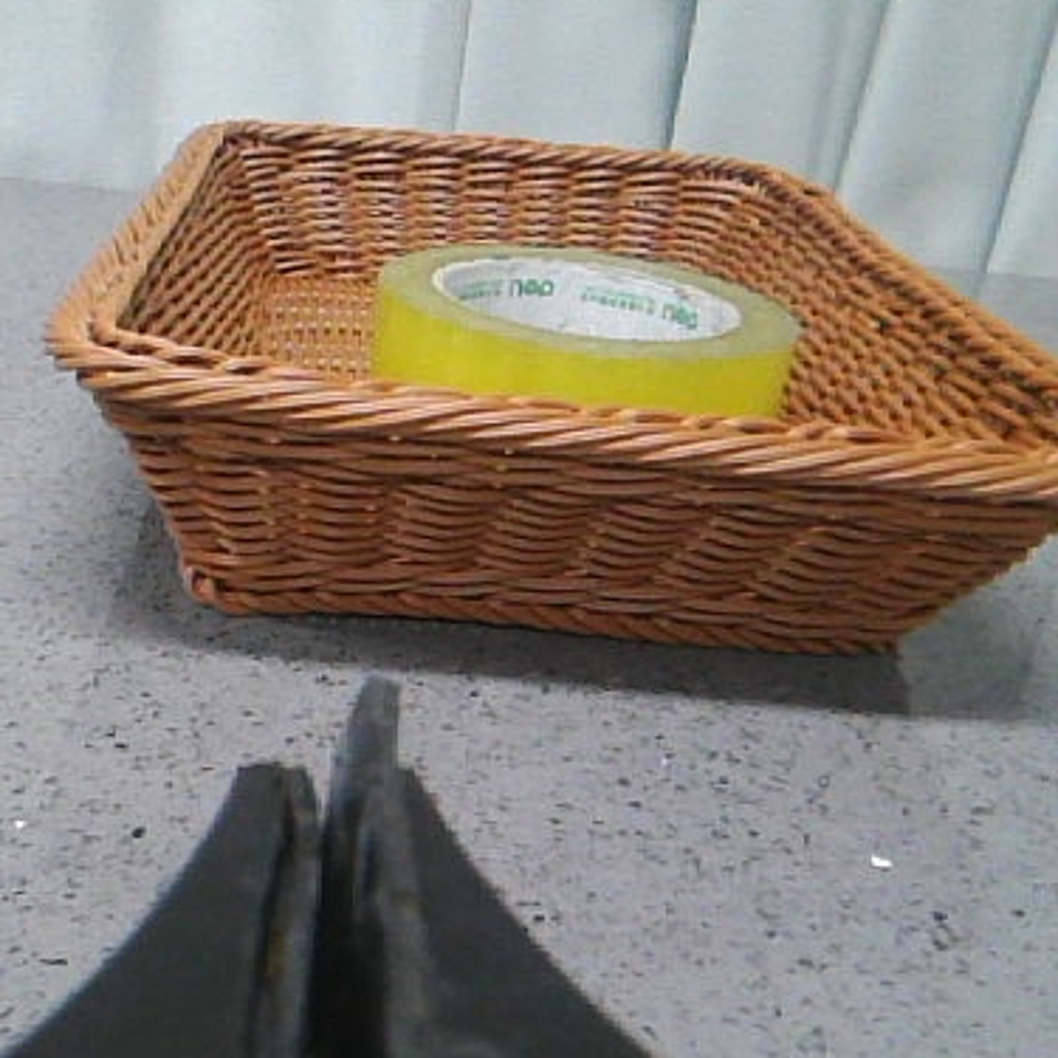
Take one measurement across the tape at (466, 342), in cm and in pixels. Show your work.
Actual size ~ 10.4 cm
Edges: (375, 306), (790, 347)
Size in pixels = sqrt((790 - 375)**2 + (347 - 306)**2) = 417 px
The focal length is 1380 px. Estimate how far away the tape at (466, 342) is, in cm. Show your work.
Depth = focal length * actual size / size in pixels = 1380 * 10.4 / 417 = 34.4 cm
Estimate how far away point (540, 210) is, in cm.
57.4
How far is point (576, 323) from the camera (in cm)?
41.2
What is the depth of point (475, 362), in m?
0.330
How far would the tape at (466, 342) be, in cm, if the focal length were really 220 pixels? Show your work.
Depth = focal length * actual size / size in pixels = 220 * 10.4 / 417 = 5.5 cm
